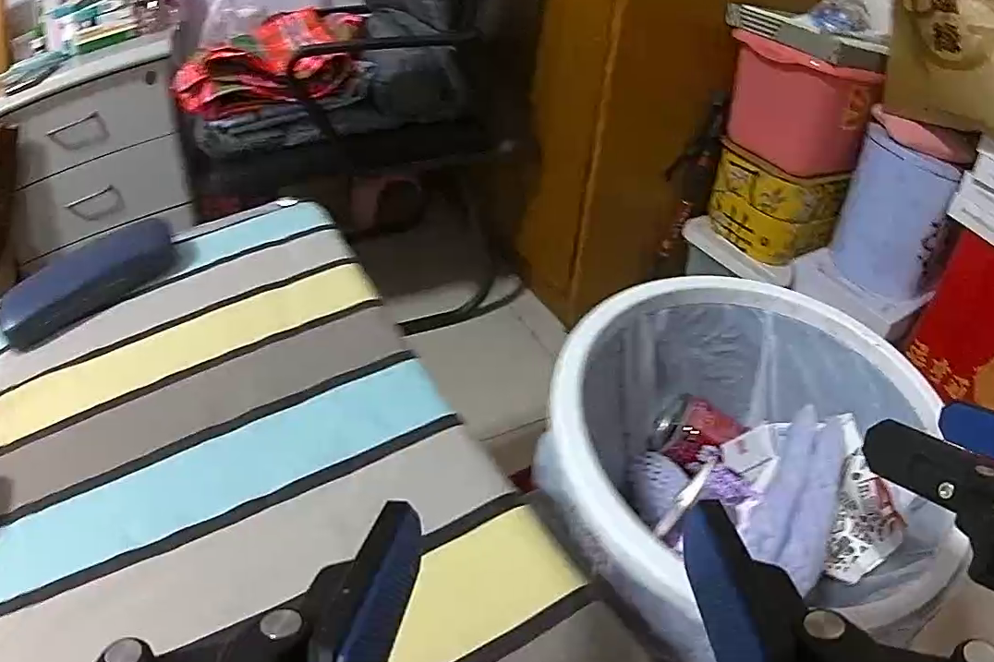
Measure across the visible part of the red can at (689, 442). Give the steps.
Physical span ≈ 4.6 cm
Opposite edges: (676, 463), (714, 406)
Span in pixels = √((714 - 676)² + (463 - 406)²) = 69 px
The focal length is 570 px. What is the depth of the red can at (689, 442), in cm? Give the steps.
Distance from the camera = focal length × physical span / span in pixels = 570 × 4.6 / 69 = 38.0 cm
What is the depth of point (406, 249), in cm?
125.2
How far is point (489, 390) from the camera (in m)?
0.963
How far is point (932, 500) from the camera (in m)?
0.138
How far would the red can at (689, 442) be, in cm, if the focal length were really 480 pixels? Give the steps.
Distance from the camera = focal length × physical span / span in pixels = 480 × 4.6 / 69 = 32.0 cm
